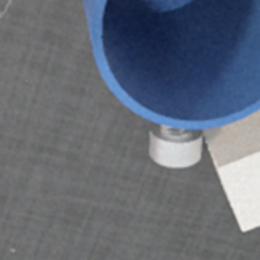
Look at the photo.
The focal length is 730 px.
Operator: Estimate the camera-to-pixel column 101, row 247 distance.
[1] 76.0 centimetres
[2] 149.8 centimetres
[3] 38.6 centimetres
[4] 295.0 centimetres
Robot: [3]
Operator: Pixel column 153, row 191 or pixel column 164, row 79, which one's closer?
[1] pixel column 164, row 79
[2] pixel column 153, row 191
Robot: [1]
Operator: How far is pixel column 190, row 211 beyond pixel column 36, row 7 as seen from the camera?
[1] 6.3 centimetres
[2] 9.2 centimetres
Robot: [1]
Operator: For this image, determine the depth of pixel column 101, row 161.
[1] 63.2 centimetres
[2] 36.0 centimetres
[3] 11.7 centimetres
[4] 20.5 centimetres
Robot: [2]
